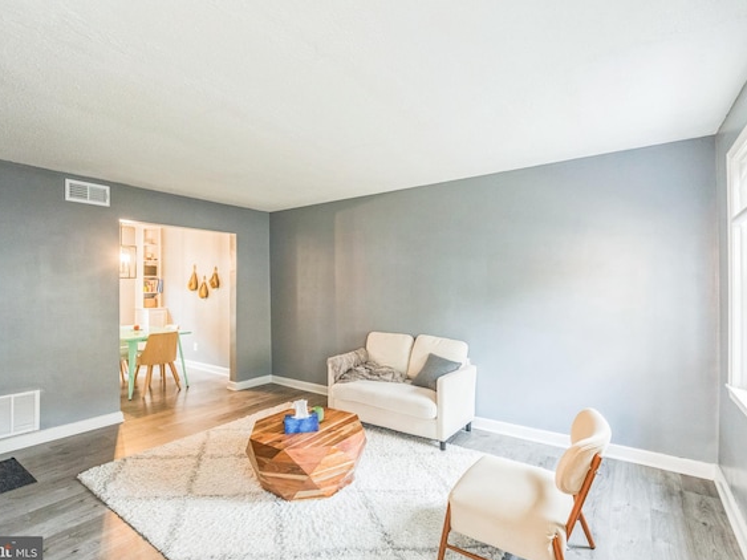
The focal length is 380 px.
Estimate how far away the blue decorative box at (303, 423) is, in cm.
271.5
